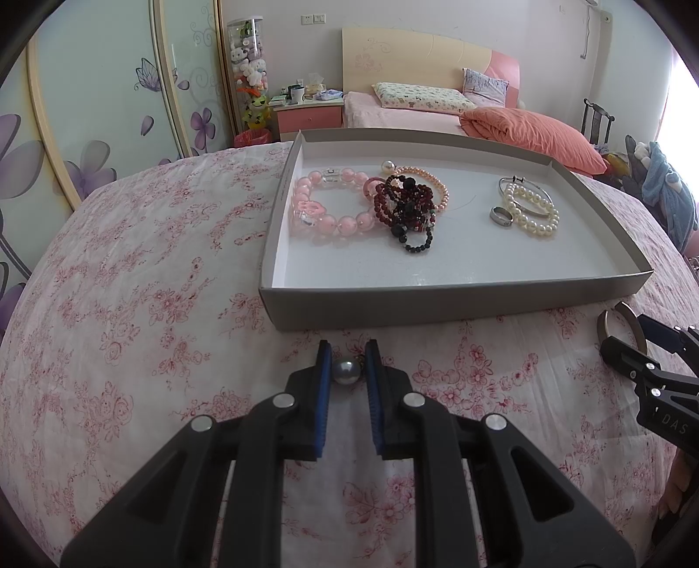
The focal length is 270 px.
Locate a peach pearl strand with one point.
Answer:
(430,185)

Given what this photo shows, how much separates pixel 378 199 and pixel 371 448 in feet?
0.508

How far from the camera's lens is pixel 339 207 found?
205mm

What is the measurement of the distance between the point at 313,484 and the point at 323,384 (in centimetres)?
5.1

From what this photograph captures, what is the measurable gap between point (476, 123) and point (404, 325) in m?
1.447

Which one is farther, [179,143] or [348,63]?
[348,63]

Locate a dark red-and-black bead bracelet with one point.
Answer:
(406, 209)

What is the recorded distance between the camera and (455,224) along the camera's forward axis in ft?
0.639

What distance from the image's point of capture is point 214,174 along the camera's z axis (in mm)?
259

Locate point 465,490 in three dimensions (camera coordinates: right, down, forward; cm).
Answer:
(2.5, 4.5, 4.2)

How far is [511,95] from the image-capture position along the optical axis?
1.520 m

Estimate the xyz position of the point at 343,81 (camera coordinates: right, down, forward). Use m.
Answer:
(-0.036, -1.499, 1.560)

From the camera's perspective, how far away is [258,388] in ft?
0.388

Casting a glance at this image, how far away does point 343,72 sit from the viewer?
1501 millimetres

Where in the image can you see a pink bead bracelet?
(332, 205)

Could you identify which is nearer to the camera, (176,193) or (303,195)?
(303,195)

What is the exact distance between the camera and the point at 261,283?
0.114 metres

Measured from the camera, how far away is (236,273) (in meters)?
0.164

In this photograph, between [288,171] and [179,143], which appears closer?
[288,171]

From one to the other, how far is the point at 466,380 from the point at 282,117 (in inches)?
75.20
